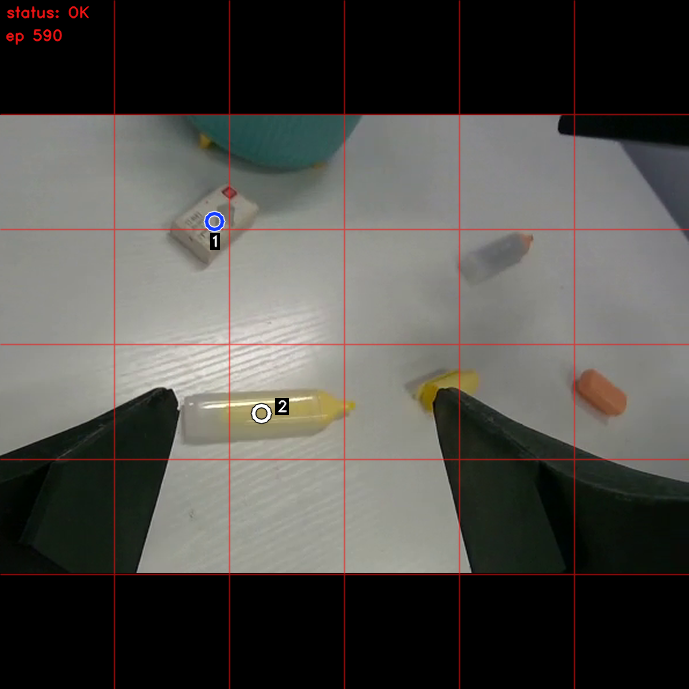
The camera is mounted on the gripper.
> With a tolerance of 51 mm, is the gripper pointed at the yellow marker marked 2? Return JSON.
{"answer": false}
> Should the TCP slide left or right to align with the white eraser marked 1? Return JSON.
{"answer": "left"}
